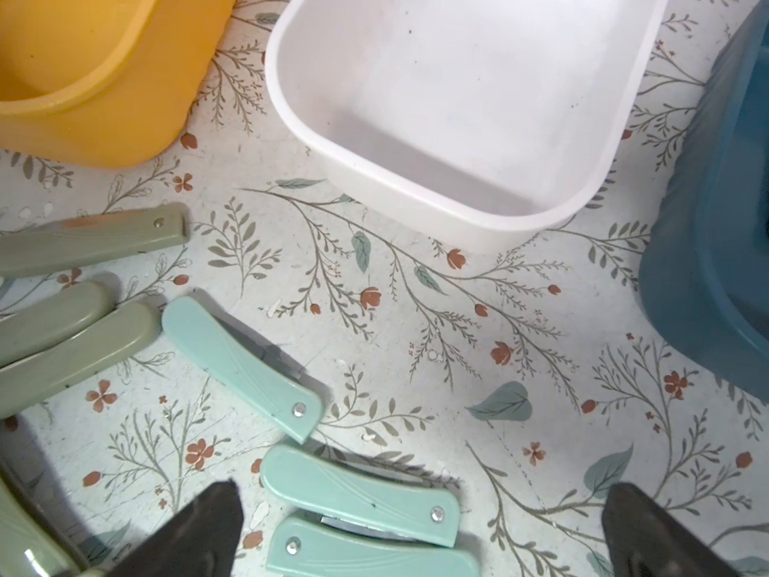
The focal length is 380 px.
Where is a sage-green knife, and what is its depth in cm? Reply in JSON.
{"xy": [79, 241], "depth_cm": 20.6}
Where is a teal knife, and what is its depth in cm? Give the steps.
Position in the image: (288, 403)
Edge pixels: (165, 309), (315, 425)
Apparent span = sqrt((315 - 165)**2 + (425 - 309)**2) = 190 px
Real span ~ 9.7 cm
Distance = focal length * real span / apparent span = 380 * 9.7 / 190 = 19.4 cm
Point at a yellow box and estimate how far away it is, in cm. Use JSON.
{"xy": [48, 53], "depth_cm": 24.3}
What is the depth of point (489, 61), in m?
0.26
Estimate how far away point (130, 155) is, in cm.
21.0
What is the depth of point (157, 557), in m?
0.07
